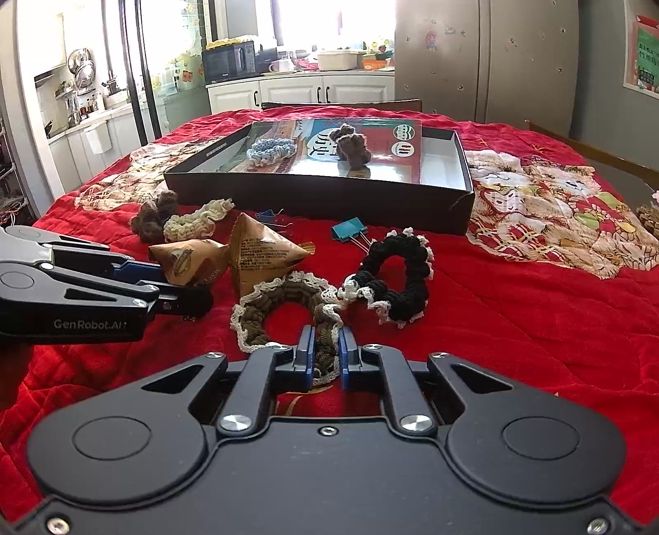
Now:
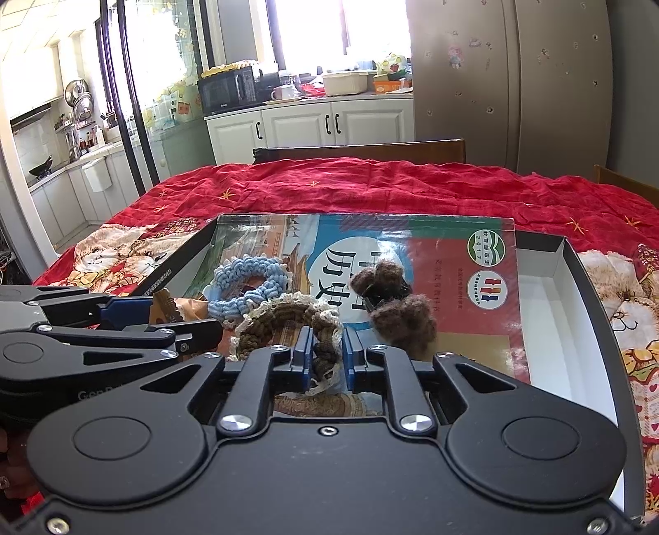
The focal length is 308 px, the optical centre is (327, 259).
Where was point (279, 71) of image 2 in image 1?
[277, 46]
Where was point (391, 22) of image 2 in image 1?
[383, 9]
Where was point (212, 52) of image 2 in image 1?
[216, 26]
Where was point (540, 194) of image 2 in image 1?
[465, 129]
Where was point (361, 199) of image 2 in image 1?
hidden
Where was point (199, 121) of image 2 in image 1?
[200, 88]
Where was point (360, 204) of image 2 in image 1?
hidden
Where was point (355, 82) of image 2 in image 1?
[346, 60]
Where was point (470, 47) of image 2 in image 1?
[446, 34]
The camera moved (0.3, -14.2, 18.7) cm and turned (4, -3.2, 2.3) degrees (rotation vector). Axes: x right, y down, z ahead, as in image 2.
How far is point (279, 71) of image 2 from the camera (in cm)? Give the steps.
In image 1: (277, 46)
Lens distortion: too large to triangulate
Depth by eye ≈ 177.1 cm
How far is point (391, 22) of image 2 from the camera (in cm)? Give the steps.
In image 1: (383, 9)
Lens distortion: too large to triangulate
Depth by eye ≈ 147.3 cm
